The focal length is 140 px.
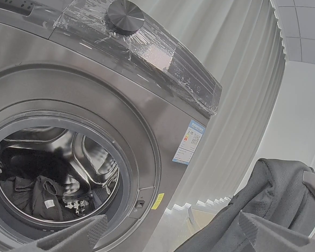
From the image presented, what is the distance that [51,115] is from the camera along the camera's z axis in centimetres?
18.2

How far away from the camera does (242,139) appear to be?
1476mm

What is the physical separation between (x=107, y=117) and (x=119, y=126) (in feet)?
0.089

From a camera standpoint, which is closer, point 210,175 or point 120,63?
point 120,63

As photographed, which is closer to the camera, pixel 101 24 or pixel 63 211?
pixel 101 24

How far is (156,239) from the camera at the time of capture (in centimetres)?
70.6

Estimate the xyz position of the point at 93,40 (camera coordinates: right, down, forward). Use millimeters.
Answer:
(-92, -124, 178)

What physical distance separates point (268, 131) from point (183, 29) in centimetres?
224.5

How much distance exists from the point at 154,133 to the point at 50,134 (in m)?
0.376

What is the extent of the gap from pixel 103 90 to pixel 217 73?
948 millimetres

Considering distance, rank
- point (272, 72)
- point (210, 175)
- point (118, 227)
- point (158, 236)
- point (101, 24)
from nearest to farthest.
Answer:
point (101, 24) → point (118, 227) → point (158, 236) → point (210, 175) → point (272, 72)

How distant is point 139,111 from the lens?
249 millimetres

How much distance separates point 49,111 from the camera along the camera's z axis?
0.180 metres

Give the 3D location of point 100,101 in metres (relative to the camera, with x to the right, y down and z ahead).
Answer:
(-0.091, -0.040, 0.220)

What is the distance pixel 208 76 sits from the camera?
12.55 inches

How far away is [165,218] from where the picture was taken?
3.141 feet

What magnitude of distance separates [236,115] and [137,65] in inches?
50.91

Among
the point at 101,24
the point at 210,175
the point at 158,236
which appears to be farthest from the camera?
the point at 210,175

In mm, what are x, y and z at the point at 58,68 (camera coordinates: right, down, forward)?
(-141, -85, 173)

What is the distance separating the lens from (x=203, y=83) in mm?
309

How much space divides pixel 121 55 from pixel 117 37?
0.088 ft

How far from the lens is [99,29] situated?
17.4 centimetres

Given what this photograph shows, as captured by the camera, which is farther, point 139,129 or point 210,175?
point 210,175
